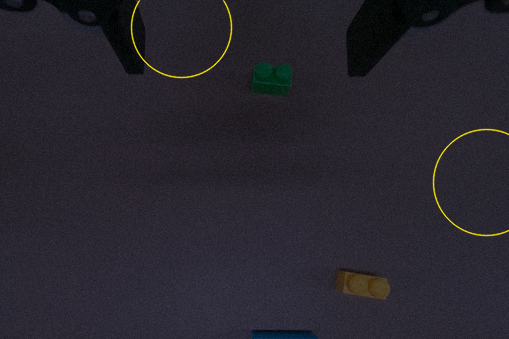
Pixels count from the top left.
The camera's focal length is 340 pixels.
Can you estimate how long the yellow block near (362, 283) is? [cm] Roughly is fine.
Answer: about 7 centimetres
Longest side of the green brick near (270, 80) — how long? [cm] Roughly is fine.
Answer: about 6 centimetres
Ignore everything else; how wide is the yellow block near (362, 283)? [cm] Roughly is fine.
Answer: about 3 centimetres
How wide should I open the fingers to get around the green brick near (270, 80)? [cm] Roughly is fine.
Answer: about 5 centimetres
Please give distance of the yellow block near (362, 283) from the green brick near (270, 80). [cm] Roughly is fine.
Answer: about 34 centimetres
